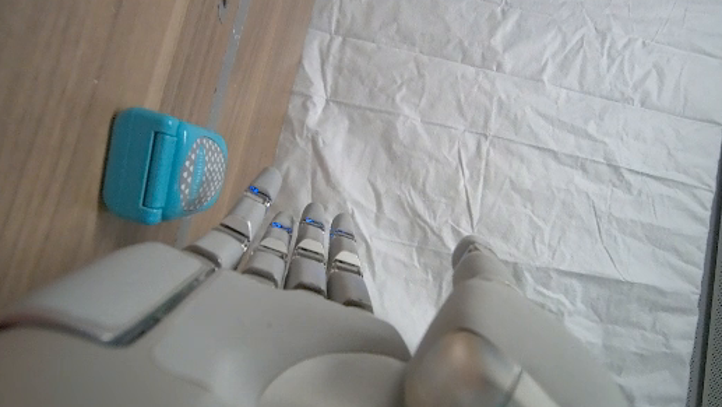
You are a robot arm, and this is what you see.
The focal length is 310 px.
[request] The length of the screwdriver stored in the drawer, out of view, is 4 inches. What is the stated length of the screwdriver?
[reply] 4 inches
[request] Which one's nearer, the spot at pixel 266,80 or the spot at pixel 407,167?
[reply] the spot at pixel 266,80
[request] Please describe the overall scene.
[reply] A light grey robotic hand with blue details on its fingers extends over a work area. A teal plastic object with a patterned panel rests on a wood-grain surface to the left, while a creased white cloth covers much of the area to the right.
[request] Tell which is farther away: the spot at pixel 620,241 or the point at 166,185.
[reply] the spot at pixel 620,241
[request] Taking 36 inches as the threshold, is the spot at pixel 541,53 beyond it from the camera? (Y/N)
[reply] N
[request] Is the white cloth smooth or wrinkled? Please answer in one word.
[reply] Wrinkled
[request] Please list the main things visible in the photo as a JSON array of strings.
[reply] ["robotic hand", "teal plastic object with a patterned panel", "white cloth", "wood-grain surface"]
